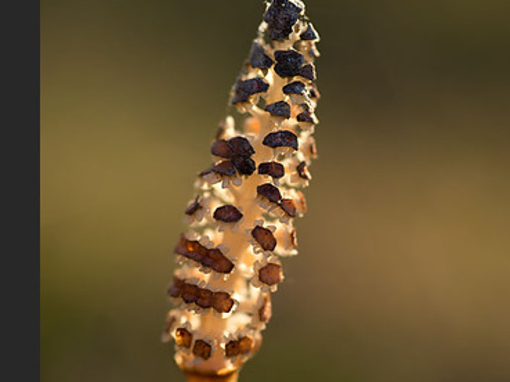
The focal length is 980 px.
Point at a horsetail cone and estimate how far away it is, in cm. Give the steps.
Pixel: (248, 199)
Edge pixels: (201, 374), (297, 0)
Size in the image = √((297 − 201)² + (374 − 0)²) = 386 px
True size ≈ 2.9 cm
Depth = focal length × true size ÷ size in the image = 980 × 2.9 ÷ 386 = 7.4 cm
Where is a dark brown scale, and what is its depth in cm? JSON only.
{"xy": [282, 17], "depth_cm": 7.3}
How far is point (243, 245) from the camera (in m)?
0.07
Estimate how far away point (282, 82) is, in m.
0.07
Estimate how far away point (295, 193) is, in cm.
7.6
